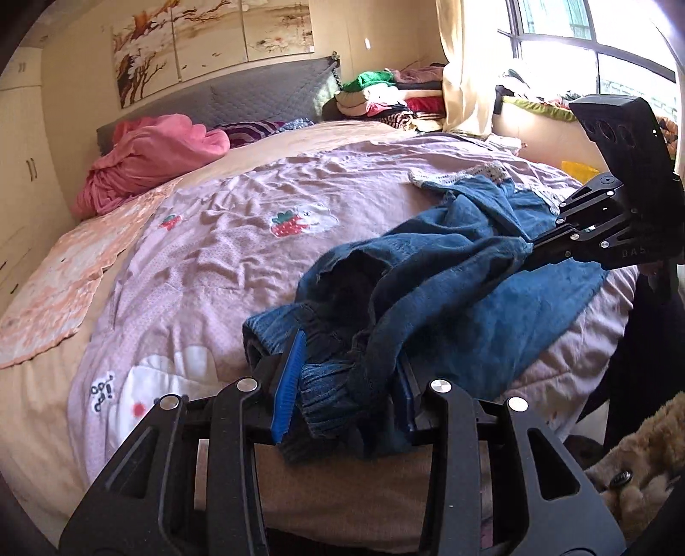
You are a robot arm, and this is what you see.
Find a grey headboard. Give the pixel, then the depth in m.
[256, 93], 1.64 m

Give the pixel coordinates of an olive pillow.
no olive pillow in view

Where in the image do you see a pink quilt, and how far from the camera (in m)?
[240, 206], 0.44 m

Which is the far one, the spot at pixel [421, 174] or the spot at pixel [256, 389]?
the spot at pixel [421, 174]

How much greater is the camera distance to the crumpled pink blanket at [145, 158] than to the spot at pixel [226, 472]? Roughly is fine.
~0.89 m

